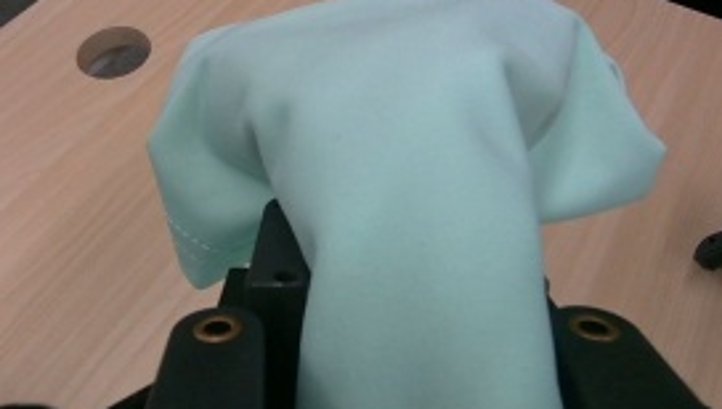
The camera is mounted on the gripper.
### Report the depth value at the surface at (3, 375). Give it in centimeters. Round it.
26 centimeters

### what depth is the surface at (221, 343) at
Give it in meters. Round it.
0.07 meters

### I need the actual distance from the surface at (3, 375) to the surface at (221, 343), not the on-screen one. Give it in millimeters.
248 millimeters

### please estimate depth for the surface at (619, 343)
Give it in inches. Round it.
3 inches

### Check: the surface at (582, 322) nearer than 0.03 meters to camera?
No

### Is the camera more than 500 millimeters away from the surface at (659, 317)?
No

